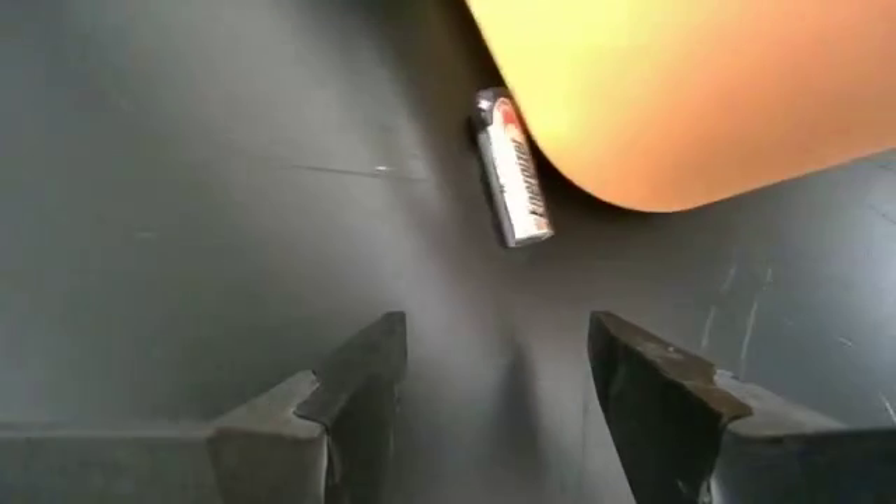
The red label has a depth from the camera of 14 cm.
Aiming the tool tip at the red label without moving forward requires 1 cm right and 3 cm up.
